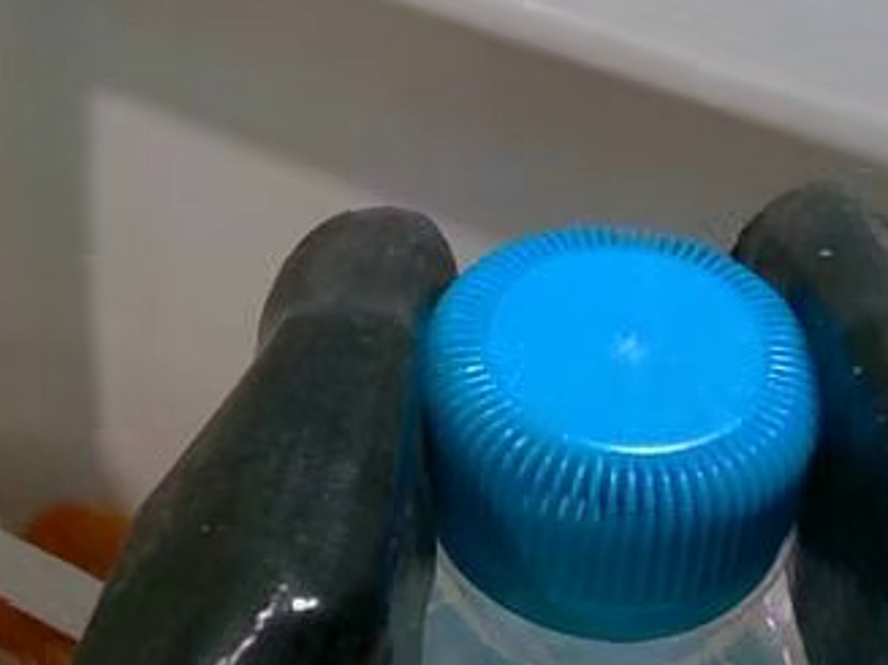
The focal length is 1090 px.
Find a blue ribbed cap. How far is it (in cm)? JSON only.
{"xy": [617, 373], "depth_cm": 7.5}
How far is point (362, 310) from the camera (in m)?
0.074
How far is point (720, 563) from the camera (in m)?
0.073
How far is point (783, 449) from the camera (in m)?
0.073
